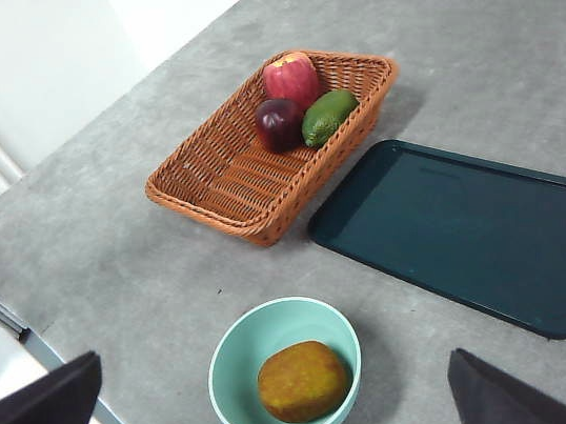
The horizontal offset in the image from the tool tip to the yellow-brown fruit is 2.1 centimetres right.
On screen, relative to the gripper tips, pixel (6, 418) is lower.
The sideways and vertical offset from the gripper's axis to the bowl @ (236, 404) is 3.1 centimetres left and 18.1 centimetres down.
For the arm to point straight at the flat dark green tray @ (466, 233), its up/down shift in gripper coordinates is 7.3 centimetres down.
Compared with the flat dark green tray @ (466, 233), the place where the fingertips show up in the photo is lower.
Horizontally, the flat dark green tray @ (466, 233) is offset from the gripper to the right.
